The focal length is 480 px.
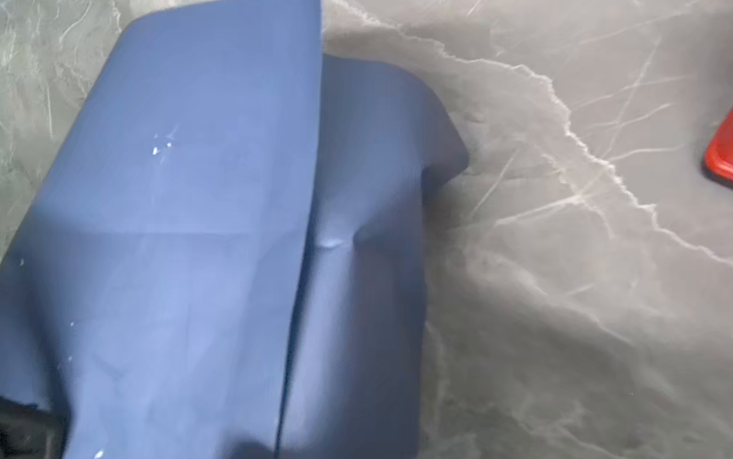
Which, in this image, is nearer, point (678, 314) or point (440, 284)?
point (678, 314)

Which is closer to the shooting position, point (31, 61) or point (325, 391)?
point (325, 391)

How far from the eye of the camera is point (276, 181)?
11.9 centimetres

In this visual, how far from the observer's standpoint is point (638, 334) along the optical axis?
155mm

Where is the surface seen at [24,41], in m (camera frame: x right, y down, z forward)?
(-0.296, -0.153, 0.382)

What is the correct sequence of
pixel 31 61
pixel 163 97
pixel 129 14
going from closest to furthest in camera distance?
pixel 163 97
pixel 129 14
pixel 31 61

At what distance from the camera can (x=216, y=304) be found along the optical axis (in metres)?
0.11

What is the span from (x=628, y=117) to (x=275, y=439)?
16.1cm

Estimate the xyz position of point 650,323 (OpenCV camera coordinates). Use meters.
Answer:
(0.084, 0.026, 0.155)

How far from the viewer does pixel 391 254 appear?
12.0 cm

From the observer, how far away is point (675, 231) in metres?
0.16

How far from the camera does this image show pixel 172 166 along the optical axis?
0.13 m

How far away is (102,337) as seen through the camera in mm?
121

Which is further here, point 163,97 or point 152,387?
point 163,97

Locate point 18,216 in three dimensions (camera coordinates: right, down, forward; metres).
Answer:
(-0.224, -0.008, 0.286)

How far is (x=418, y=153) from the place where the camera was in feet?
0.43

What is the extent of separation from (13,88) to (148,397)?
366 mm

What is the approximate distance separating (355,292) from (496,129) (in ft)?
0.38

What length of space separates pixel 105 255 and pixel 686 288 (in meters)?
0.17

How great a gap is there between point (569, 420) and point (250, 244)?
0.353 feet

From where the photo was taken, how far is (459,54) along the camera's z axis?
219 millimetres

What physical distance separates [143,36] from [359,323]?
0.383ft

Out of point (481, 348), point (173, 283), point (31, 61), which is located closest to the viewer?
point (173, 283)
